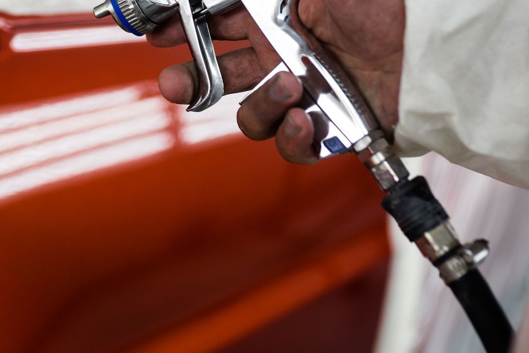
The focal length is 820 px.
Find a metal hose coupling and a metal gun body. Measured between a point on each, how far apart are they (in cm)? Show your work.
Metal hose coupling: at (433, 229), depth ≈ 37.0 cm
Metal gun body: at (269, 7), depth ≈ 42.0 cm
Offset in the image plane ≈ 12.3 cm
Depth offset = 42.0 − 37.0 = 5.0 cm
Distance = √(offset in the image plane² + depth offset²) = √(12.3² + 5.0²) = 13.3 cm
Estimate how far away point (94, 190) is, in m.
0.471
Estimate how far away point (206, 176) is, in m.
0.524
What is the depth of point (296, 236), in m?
0.578
